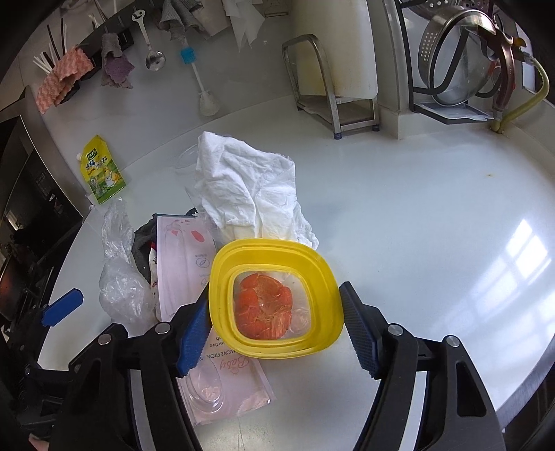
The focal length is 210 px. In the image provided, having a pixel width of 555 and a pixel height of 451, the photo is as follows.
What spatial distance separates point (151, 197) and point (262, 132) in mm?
249

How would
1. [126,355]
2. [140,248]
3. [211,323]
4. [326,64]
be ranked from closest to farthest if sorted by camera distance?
1. [126,355]
2. [211,323]
3. [140,248]
4. [326,64]

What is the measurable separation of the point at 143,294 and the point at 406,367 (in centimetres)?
15.2

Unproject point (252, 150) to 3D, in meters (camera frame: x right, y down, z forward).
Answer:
(-0.015, -0.050, 0.118)

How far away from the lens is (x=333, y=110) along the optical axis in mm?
256

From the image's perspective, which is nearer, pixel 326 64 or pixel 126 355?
pixel 126 355

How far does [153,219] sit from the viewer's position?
228 millimetres

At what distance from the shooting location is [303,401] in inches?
3.96

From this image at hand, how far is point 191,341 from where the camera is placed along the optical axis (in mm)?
75

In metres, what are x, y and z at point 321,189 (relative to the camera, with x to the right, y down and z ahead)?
(0.045, -0.050, 0.222)

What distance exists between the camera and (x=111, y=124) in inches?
14.04

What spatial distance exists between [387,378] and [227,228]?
0.122 meters

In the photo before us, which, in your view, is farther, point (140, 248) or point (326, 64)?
point (326, 64)

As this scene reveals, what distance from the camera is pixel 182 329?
2.93 inches

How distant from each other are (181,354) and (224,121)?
492 mm

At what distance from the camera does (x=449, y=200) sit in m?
0.166

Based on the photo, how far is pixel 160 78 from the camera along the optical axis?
32.5 centimetres

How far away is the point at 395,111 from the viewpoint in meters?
0.237

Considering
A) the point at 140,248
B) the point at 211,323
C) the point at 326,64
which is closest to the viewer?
the point at 211,323

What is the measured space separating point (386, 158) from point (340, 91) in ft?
0.351

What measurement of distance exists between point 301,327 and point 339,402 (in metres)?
0.056

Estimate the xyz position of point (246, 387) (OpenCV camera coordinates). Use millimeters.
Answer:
(-20, 95, 109)
